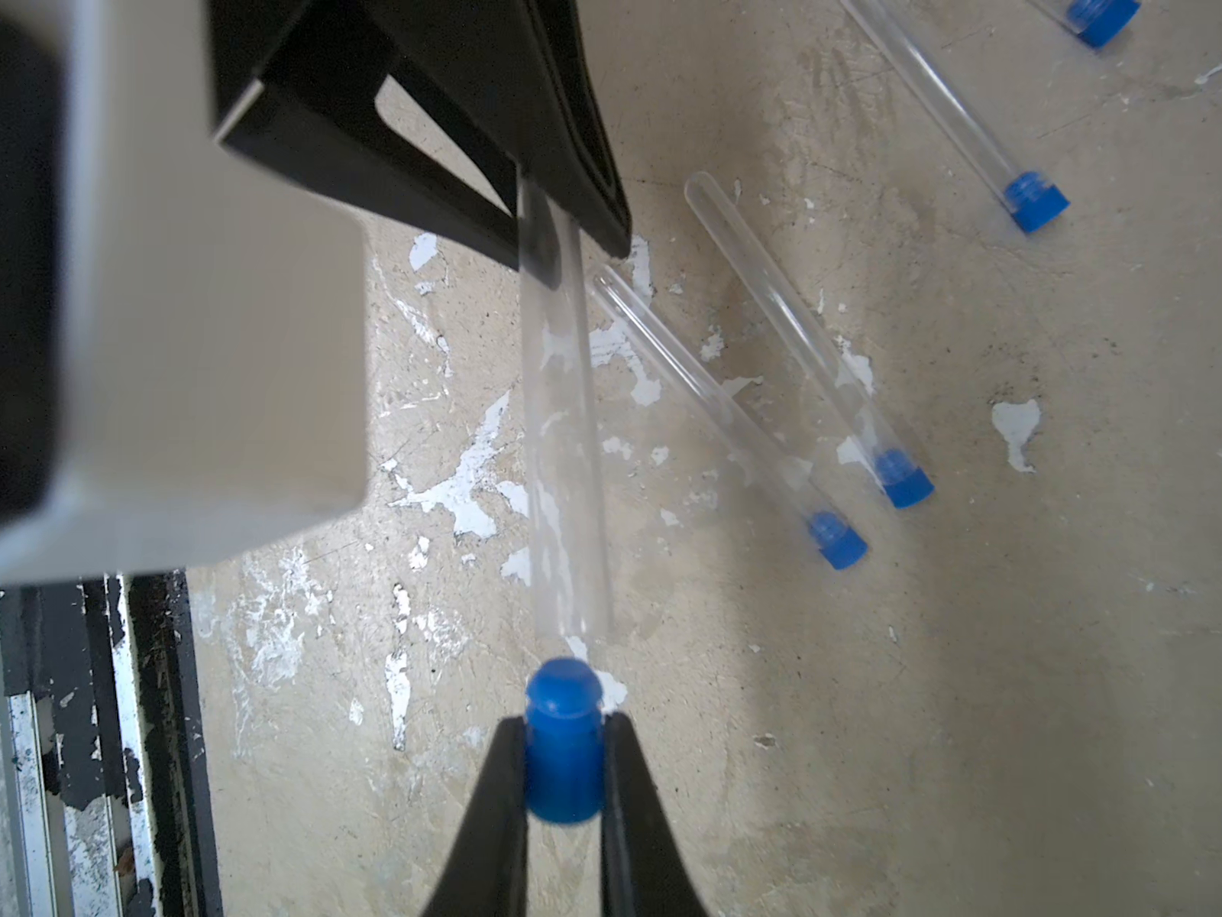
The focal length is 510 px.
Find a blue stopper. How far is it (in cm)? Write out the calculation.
Position in the image: (563, 782)
Edges: (526, 741), (604, 740)
Span in pixels = √((604 − 526)² + (741 − 740)²) = 78 px
Actual span ≈ 1.3 cm
Depth = focal length × actual span / span in pixels = 510 × 1.3 / 78 = 8.5 cm
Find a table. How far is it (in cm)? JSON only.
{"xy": [803, 688], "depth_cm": 22.6}
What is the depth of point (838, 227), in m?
0.230
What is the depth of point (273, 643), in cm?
23.4
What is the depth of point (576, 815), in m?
0.083
